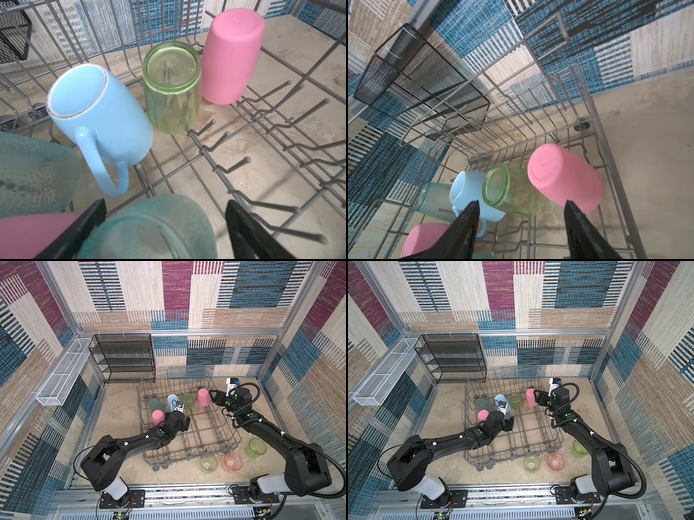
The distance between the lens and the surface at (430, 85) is 59.7 centimetres.
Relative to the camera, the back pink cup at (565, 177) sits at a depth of 17.6 centimetres.
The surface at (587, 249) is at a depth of 6.6 centimetres.
